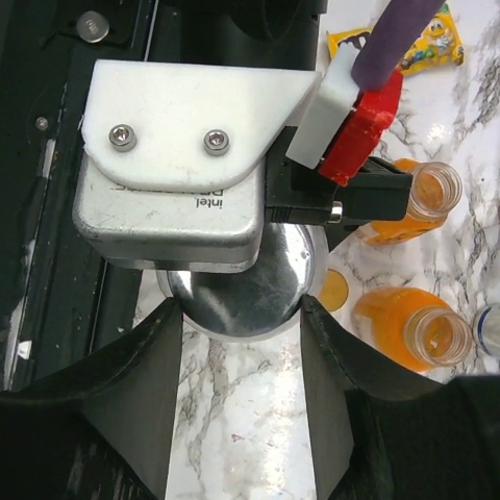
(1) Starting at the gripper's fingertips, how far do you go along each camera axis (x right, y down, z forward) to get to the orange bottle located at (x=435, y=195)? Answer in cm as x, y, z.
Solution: 12.6, -5.8, 12.8
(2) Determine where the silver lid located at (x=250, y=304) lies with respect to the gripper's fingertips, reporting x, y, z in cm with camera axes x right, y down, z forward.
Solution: 0.3, 0.0, 0.4
